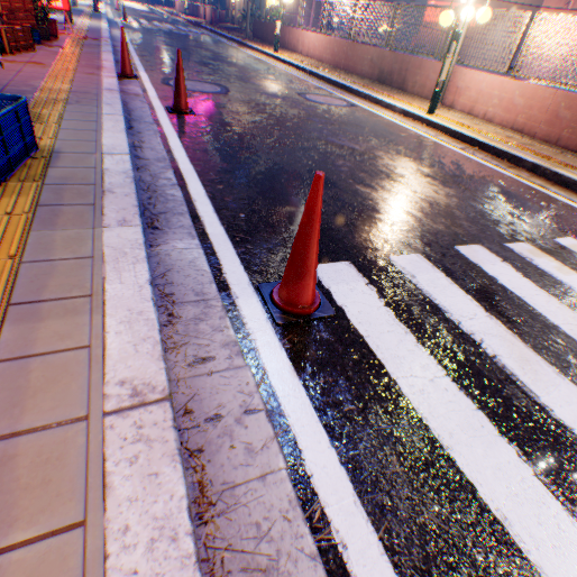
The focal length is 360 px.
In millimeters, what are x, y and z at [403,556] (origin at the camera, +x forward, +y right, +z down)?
(1273, 406, 935)

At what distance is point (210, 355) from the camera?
186 cm

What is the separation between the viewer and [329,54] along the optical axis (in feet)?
47.9

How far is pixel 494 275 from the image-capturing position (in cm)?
295

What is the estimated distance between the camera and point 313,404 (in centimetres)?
172

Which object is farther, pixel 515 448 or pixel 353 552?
pixel 515 448

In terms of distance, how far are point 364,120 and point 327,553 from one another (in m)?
7.92

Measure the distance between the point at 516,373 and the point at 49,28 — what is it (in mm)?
10734

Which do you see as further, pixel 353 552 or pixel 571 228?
pixel 571 228

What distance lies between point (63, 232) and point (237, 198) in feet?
5.27

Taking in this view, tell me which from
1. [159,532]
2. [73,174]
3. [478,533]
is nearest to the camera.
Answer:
[159,532]

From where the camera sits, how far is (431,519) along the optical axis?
1.38 metres

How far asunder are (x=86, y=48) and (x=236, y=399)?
32.1 ft

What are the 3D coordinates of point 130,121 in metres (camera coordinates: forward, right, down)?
(4.85, -2.10, -2.24)

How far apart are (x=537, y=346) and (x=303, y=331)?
5.10ft

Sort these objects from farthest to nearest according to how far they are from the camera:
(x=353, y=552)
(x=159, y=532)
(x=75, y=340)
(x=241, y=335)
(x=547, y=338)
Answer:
1. (x=547, y=338)
2. (x=241, y=335)
3. (x=75, y=340)
4. (x=353, y=552)
5. (x=159, y=532)

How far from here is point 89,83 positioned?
5427 mm

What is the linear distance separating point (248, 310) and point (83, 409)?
3.37ft

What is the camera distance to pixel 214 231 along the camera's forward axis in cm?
288

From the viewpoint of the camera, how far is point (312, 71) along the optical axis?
1225 cm

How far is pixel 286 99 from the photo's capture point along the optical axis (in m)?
8.17

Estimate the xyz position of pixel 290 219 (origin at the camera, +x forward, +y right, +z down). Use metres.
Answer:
(3.25, 0.02, -0.63)

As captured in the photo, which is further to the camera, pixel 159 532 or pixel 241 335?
pixel 241 335
